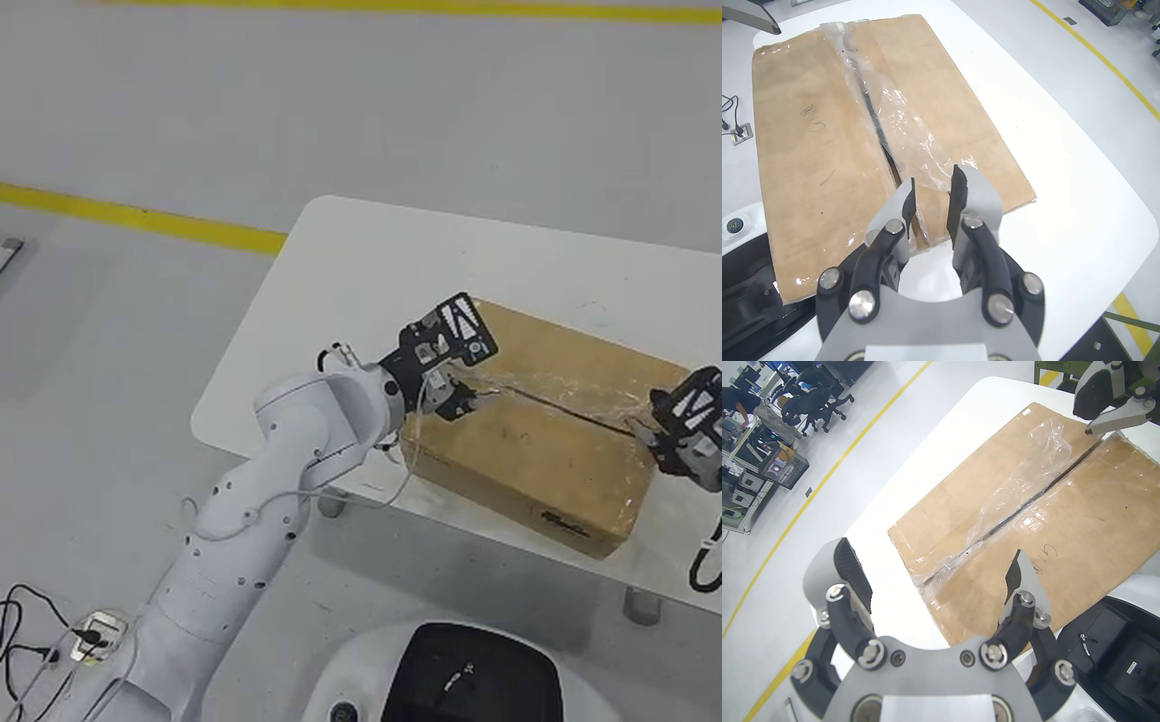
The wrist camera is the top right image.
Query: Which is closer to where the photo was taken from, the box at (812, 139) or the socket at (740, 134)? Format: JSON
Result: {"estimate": "box"}
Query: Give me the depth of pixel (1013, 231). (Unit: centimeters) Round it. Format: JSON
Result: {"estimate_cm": 34}
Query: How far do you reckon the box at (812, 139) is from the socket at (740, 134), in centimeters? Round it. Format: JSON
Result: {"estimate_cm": 129}
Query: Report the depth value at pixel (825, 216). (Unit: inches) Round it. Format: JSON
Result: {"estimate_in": 6}
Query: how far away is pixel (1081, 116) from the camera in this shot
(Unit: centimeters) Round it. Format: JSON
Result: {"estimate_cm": 133}
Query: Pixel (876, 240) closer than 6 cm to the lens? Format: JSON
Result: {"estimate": false}
